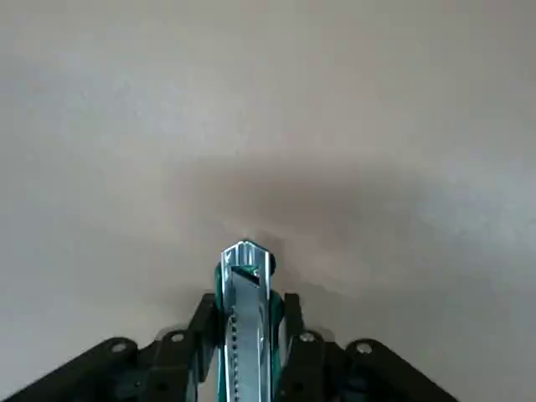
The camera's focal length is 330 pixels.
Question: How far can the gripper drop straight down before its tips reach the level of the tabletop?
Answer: The drop is 1.0 inches.

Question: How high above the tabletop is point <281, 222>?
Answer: Its height is 0.0 inches.

